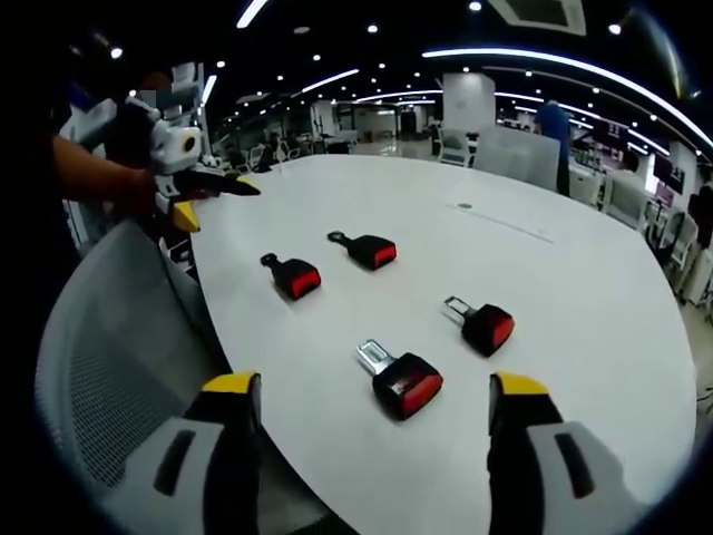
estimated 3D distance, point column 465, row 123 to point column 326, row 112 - 144.9 in
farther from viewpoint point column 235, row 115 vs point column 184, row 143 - point column 235, row 115
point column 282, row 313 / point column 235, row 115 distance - 269.6 in
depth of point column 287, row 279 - 11.8 in
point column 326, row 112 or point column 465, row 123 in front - point column 465, row 123
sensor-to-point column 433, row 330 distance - 9.9 in
